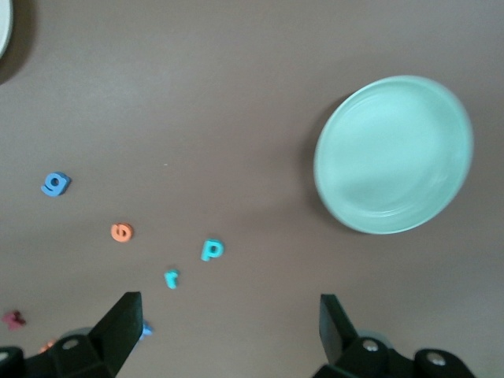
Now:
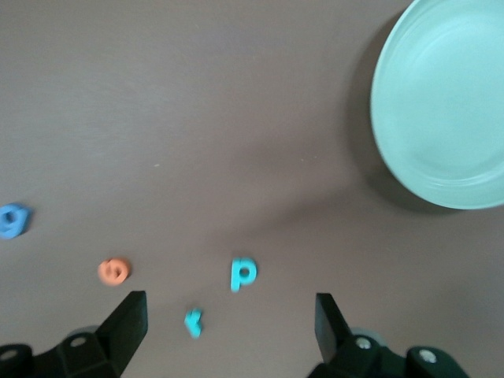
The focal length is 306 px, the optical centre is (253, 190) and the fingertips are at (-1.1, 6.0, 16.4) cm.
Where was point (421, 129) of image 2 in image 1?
[350, 174]
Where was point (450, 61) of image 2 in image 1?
[375, 132]
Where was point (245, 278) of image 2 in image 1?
[213, 253]
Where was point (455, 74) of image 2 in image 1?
[377, 141]
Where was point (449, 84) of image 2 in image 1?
[372, 147]
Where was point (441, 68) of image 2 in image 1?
[368, 135]
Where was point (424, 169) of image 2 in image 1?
[348, 201]
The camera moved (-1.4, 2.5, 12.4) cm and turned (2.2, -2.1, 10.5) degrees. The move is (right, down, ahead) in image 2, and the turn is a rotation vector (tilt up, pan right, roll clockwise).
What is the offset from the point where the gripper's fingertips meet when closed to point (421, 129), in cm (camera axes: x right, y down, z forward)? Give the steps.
Same point in image 1: (350, 174)
Lens distortion: small
Corrected for the turn = (350, 174) rotated by (-2.2, 2.1, -10.5) degrees = (359, 167)
Disparity in x = 359 − 421 = -62 px
Pixels from centre = 359 − 253 = 106 px
Depth = (focal length × move right − pixels from centre × move ahead) / disparity = (306 × (-1.4) − 106 × 12.4) / (-62) = (-428.4 − 1314.4) / (-62) = -1742.8 / (-62) = 28.1 cm
Right of the camera ≈ 15.6 cm
Down from the camera ≈ -5.6 cm
From the fingertips = (right, down, depth) − fingertips = (15.6, -5.6, 28.1) − (-1.1, 6.0, 16.4) = (16.7, -11.6, 11.7) cm
Would the fingertips close on that exact spot? no
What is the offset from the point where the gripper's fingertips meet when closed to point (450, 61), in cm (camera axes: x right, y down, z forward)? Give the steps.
Same point in image 1: (375, 132)
Lens distortion: small
Corrected for the turn = (375, 132) rotated by (-2.2, 2.1, -10.5) degrees = (375, 121)
Disparity in x = 375 − 450 = -75 px
Pixels from centre = 375 − 253 = 122 px
Depth = (focal length × move right − pixels from centre × move ahead) / disparity = (306 × (-1.4) − 122 × 12.4) / (-75) = (-428.4 − 1512.8) / (-75) = -1941.2 / (-75) = 25.9 cm
Right of the camera ≈ 16.8 cm
Down from the camera ≈ -11.1 cm
From the fingertips = (right, down, depth) − fingertips = (16.8, -11.1, 25.9) − (-1.1, 6.0, 16.4) = (17.9, -17.1, 9.5) cm
Would the fingertips close on that exact spot? no
